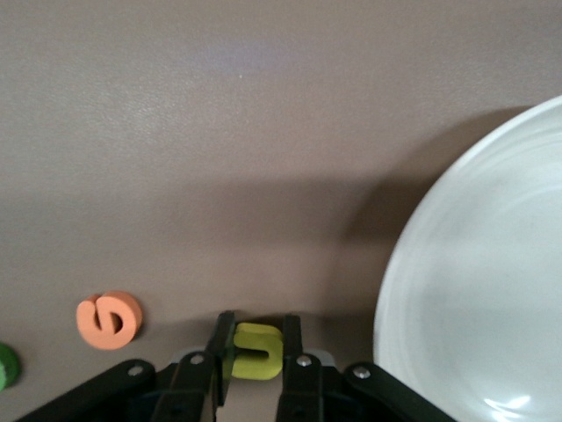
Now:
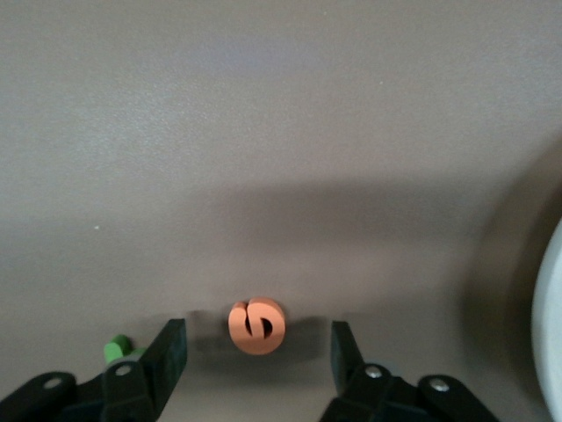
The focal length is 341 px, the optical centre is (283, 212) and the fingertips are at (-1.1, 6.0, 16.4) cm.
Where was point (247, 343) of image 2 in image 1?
[96, 337]
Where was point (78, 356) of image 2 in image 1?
out of view
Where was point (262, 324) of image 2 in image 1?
[112, 319]
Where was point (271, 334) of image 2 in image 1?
[122, 329]
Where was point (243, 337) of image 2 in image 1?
[92, 331]
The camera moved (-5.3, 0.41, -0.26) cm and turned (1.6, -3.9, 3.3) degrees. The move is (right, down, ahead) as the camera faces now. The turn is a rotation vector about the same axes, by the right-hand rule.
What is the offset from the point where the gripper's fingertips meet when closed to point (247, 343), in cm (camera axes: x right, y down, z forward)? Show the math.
Match in image 1: (96, 337)
Lens distortion: small
Corrected for the turn = (96, 337) rotated by (-1.6, 3.9, -3.3) degrees = (131, 353)
Disparity in x = 131 - 247 = -116 px
Pixels from centre = 131 - 283 = -152 px
Depth = (focal length · move right - pixels from centre · move ahead) / disparity = (341 · (-5.3) - (-152) · (-0.26)) / (-116) = (-1807.3 - 39.52) / (-116) = -1846.82 / (-116) = 15.9 cm
Right of the camera = (x - centre x) · depth / focal length = (247 - 283) · 15.9 / 341 = -1.7 cm
Down from the camera = (y - centre y) · depth / focal length = (343 - 212) · 15.9 / 341 = 6.1 cm
Offset = (right, down, depth) - fingertips = (-1.7, 6.1, 15.9) - (-1.1, 6.0, 16.4) = (-0.6, 0.1, -0.5) cm
Between the fingers? yes
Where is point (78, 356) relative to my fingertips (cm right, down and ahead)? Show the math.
Match in image 1: out of view, so can't triangulate
Depth by eye ≈ 16.6 cm
Right of the camera ≈ -10.1 cm
Down from the camera ≈ 7.1 cm
Offset = (right, down, depth) - fingertips = (-10.1, 7.1, 16.6) - (-1.1, 6.0, 16.4) = (-9.0, 1.1, 0.2) cm
Between the fingers? no
